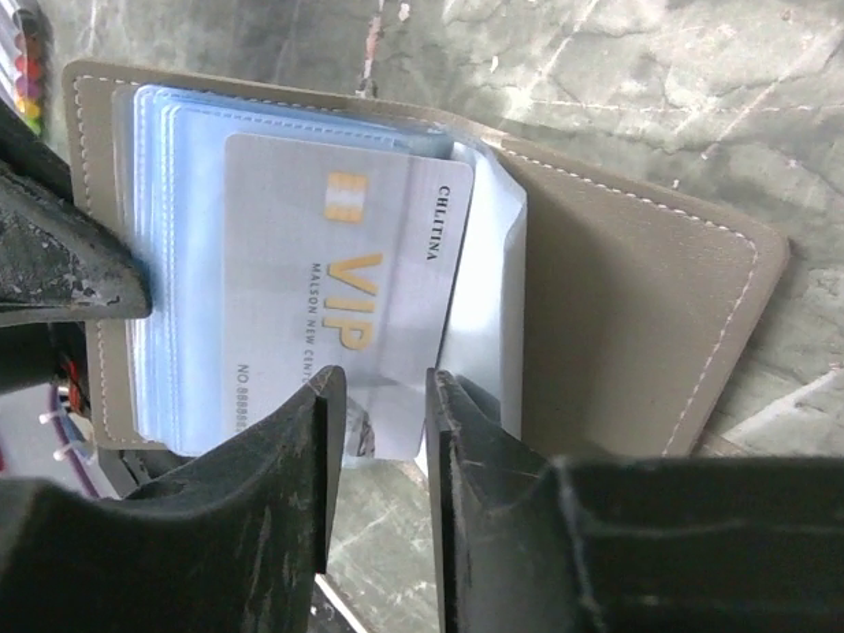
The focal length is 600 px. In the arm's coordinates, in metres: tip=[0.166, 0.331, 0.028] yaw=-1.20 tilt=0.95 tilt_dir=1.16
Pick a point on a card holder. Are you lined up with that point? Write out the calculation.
Card holder: at (651, 264)
Going straight down, the gripper lands at: (386, 382)
Offset right in the image ≈ 0.057 m
Offset up in the image ≈ 0.036 m
Image right, in the arm's axes = (cos(yaw), sin(yaw)) = (cos(-1.20), sin(-1.20)) = (0.362, -0.932)
Image up, in the arm's axes = (-sin(yaw), cos(yaw)) = (0.932, 0.362)
Move = offset right × image right + offset up × image up = 0.057 × (0.362, -0.932) + 0.036 × (0.932, 0.362) = (0.054, -0.040) m
New position = tip + move = (0.166, 0.331) + (0.054, -0.040) = (0.220, 0.291) m
Distance to move = √(0.054² + (-0.040)²) = 0.067 m
Lined up (within 0.02 m)? 0.067 ≥ 0.02, so no
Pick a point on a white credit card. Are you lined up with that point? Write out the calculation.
White credit card: at (342, 215)
Going straight down, the gripper lands at: (386, 382)
Offset right in the image ≈ 0.000 m
Offset up in the image ≈ 0.043 m
Image right, in the arm's axes = (cos(yaw), sin(yaw)) = (cos(-1.20), sin(-1.20)) = (0.362, -0.932)
Image up, in the arm's axes = (-sin(yaw), cos(yaw)) = (0.932, 0.362)
Move = offset right × image right + offset up × image up = 0.000 × (0.362, -0.932) + 0.043 × (0.932, 0.362) = (0.040, 0.016) m
New position = tip + move = (0.166, 0.331) + (0.040, 0.016) = (0.206, 0.347) m
Distance to move = √(0.040² + 0.016²) = 0.043 m
Lined up (within 0.02 m)? 0.043 ≥ 0.02, so no
